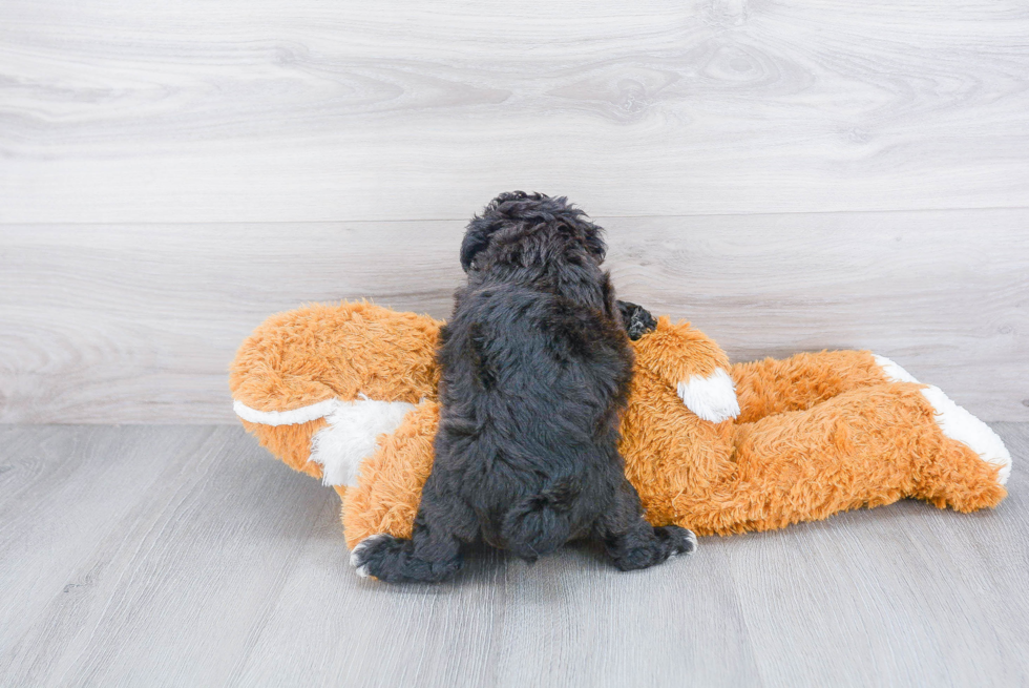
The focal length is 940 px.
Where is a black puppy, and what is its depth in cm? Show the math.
Pixel: (528, 402)
Endpoints: (512, 550), (553, 201)
Size in pixels = √((553 − 512)² + (550 − 201)²) = 351 px
Actual size ≈ 27.4 cm
Distance = focal length × actual size ÷ size in pixels = 940 × 27.4 ÷ 351 = 73.4 cm
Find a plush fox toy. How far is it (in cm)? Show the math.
Pixel: (671, 423)
Endpoints: (235, 392), (1007, 455)
Size in pixels = √((1007 − 235)² + (455 − 392)²) = 775 px
Actual size ≈ 66.7 cm
Distance = focal length × actual size ÷ size in pixels = 940 × 66.7 ÷ 775 = 80.9 cm
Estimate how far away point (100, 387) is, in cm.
104.8
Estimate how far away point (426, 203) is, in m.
0.927
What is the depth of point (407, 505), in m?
0.765
